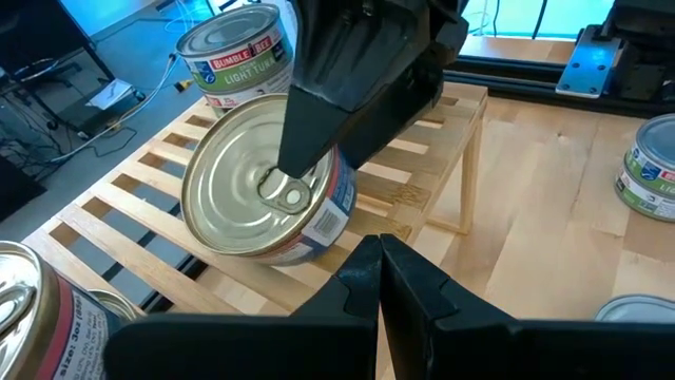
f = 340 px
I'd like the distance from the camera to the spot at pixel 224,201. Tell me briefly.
The spot at pixel 224,201 is at a depth of 17.0 centimeters.
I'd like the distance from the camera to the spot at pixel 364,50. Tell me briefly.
The spot at pixel 364,50 is at a depth of 11.8 centimeters.
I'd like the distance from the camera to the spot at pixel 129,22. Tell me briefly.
The spot at pixel 129,22 is at a depth of 391.9 centimeters.
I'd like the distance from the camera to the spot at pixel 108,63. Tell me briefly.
The spot at pixel 108,63 is at a depth of 339.8 centimeters.
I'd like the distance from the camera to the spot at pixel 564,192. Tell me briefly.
The spot at pixel 564,192 is at a depth of 36.4 centimeters.
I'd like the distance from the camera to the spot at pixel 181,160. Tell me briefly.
The spot at pixel 181,160 is at a depth of 26.9 centimeters.
